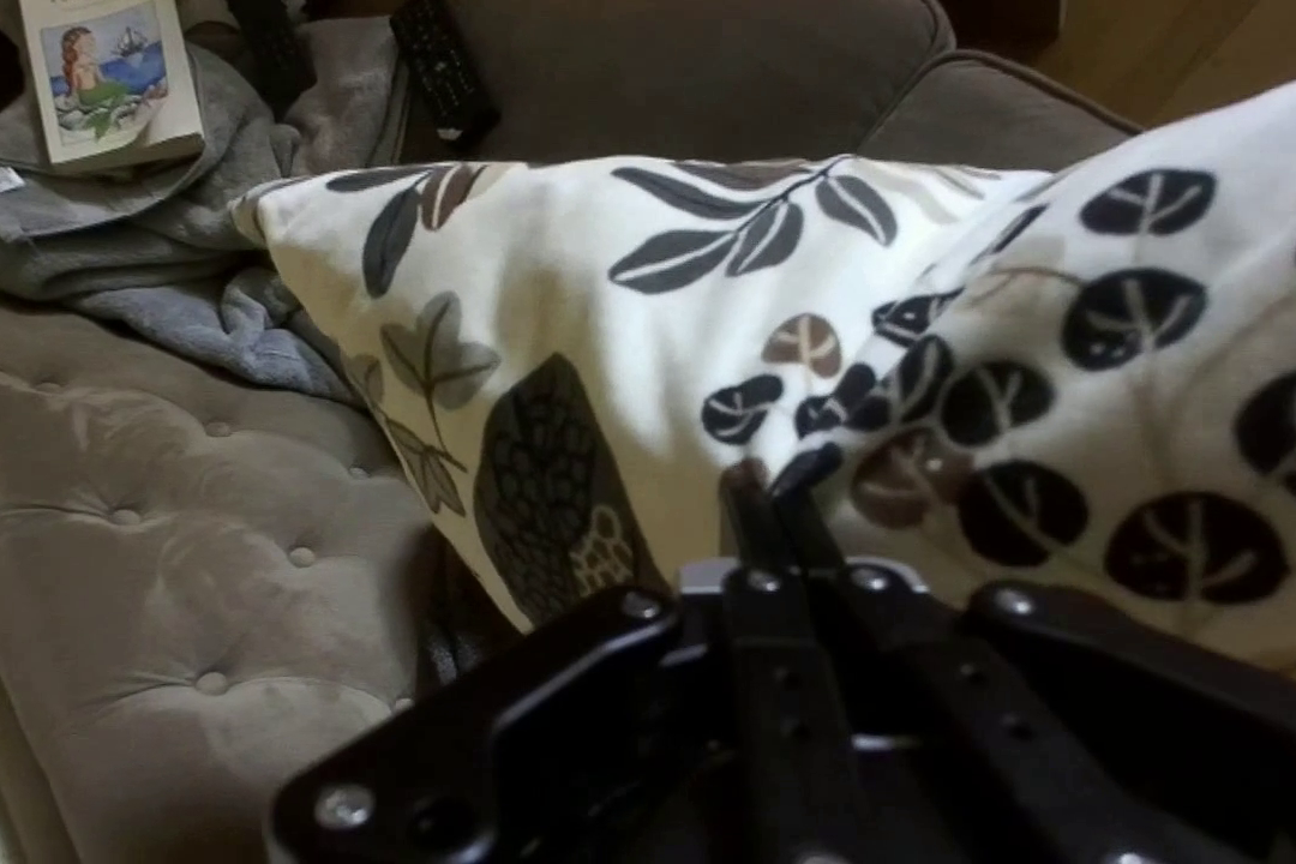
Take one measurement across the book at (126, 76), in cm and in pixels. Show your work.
Physical size ~ 13.8 cm
Edges: (31, 90), (189, 67)
Size in pixels = sqrt((189 - 31)**2 + (90 - 67)**2) = 160 px
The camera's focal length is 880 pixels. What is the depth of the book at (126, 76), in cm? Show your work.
Distance from the camera = focal length * physical size / size in pixels = 880 * 13.8 / 160 = 75.9 cm
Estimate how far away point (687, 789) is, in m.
0.09
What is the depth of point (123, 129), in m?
0.78
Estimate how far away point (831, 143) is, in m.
0.69
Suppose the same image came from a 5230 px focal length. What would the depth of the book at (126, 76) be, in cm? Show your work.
Distance from the camera = focal length * physical size / size in pixels = 5230 * 13.8 / 160 = 451.1 cm
